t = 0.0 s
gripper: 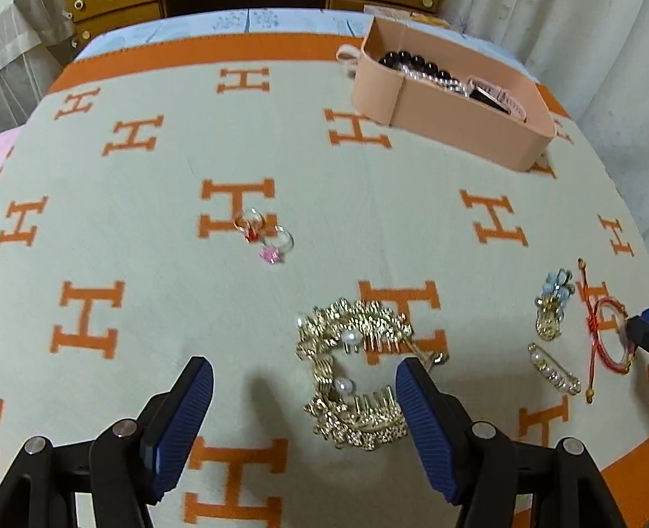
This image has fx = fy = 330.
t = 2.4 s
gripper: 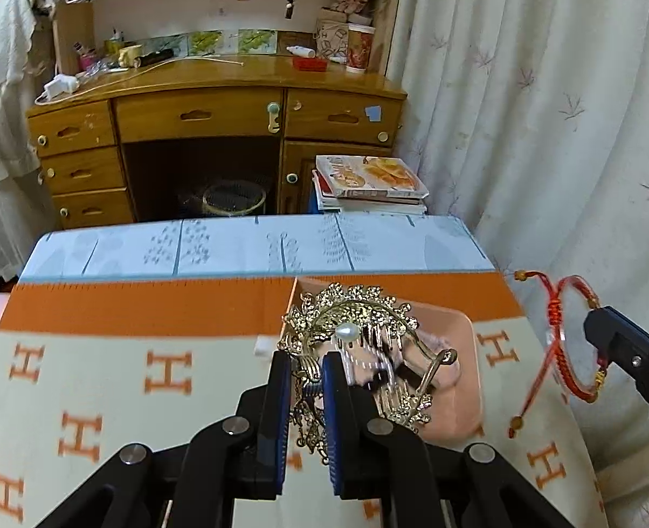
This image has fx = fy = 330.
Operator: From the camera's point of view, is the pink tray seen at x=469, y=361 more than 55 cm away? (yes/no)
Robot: no
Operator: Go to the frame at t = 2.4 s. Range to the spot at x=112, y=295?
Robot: 31.4 cm
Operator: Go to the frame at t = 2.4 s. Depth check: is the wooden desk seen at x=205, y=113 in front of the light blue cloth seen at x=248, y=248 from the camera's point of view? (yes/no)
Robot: no
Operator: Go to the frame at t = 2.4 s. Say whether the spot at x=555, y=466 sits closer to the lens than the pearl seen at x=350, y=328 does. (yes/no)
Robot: no
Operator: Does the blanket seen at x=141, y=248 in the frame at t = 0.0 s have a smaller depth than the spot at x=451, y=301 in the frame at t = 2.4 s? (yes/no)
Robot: yes
